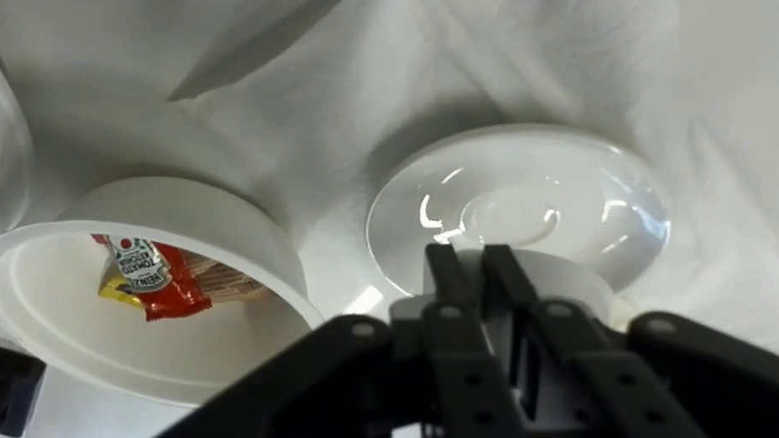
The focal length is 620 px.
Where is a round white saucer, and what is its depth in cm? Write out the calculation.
Location: (534, 187)
Edge pixels: (370, 210), (664, 205)
Size in the image = sqrt((664 - 370)^2 + (210 - 205)^2) = 294 px
Physical size: about 11.1 cm
Depth = focal length * physical size / size in the image = 620 * 11.1 / 294 = 23.4 cm
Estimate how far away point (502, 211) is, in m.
0.254
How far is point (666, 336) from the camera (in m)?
0.116
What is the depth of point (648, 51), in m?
0.200
